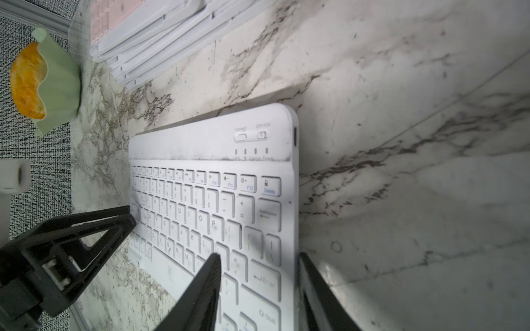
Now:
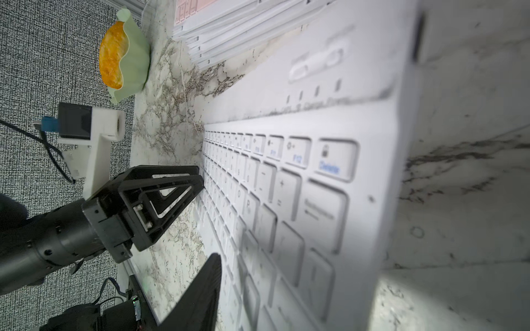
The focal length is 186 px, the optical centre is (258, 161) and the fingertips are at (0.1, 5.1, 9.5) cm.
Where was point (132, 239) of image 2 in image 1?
[41, 304]
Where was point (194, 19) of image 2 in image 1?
[108, 38]
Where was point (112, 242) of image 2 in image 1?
[11, 314]
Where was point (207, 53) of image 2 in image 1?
[131, 73]
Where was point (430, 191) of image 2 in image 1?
[341, 203]
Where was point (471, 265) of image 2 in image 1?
[382, 275]
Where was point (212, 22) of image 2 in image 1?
[126, 41]
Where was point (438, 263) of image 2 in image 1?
[357, 277]
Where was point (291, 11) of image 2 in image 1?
[201, 27]
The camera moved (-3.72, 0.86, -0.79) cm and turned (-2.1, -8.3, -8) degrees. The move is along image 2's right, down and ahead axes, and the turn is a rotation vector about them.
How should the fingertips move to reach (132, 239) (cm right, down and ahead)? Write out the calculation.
Same point in image 1: (41, 304)
Lens distortion: small
Without the rotation = (41, 304) rotated by (2.1, 8.3, 8) degrees = (86, 250)
Disparity in x = 86 - 132 = -46 px
Pixels from centre = 86 - 258 = -172 px
Depth = (focal length × move right - pixels from centre × move ahead) / disparity = (186 × (-3.72) - (-172) × (-0.79)) / (-46) = (-691.92 - 135.88) / (-46) = -827.8 / (-46) = 18.0 cm
Right of the camera ≈ -12.2 cm
Down from the camera ≈ 7.1 cm
From the fingertips = (right, down, depth) - fingertips = (-12.2, 7.1, 18.0) - (0.1, 5.1, 9.5) = (-12.3, 2.0, 8.5) cm
Between the fingers? no
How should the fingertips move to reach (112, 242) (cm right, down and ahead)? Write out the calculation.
Same point in image 1: (11, 314)
Lens distortion: small
Without the rotation = (11, 314) rotated by (2.1, 8.3, 8) degrees = (64, 253)
Disparity in x = 64 - 112 = -48 px
Pixels from centre = 64 - 258 = -194 px
Depth = (focal length × move right - pixels from centre × move ahead) / disparity = (186 × (-3.72) - (-194) × (-0.79)) / (-48) = (-691.92 - 153.26) / (-48) = -845.18 / (-48) = 17.6 cm
Right of the camera ≈ -13.8 cm
Down from the camera ≈ 7.2 cm
From the fingertips = (right, down, depth) - fingertips = (-13.8, 7.2, 17.6) - (0.1, 5.1, 9.5) = (-13.9, 2.1, 8.1) cm
Between the fingers? no
